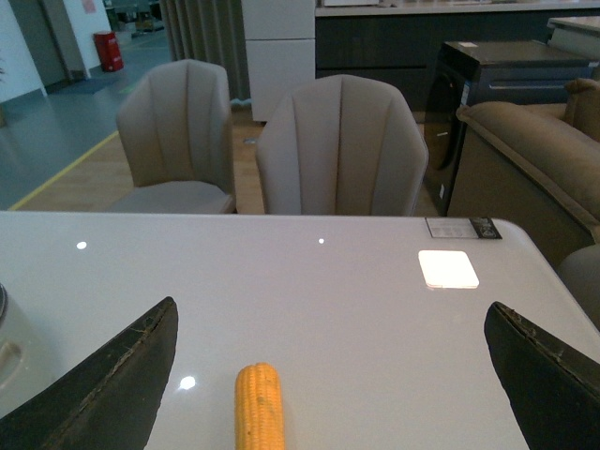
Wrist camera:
Q1. how far ahead of the gripper tips is the corn along its axis
Answer in mm. Just the number.
A1. 160

Q2. Determine whether the corn is positioned to the right of the gripper in the frame. Answer yes or no.
A2. No.

Q3. How much do I need to move up or down, in my own frame, to center the gripper on the corn? Answer in mm. Just the number. Count down as positive.
A3. +280

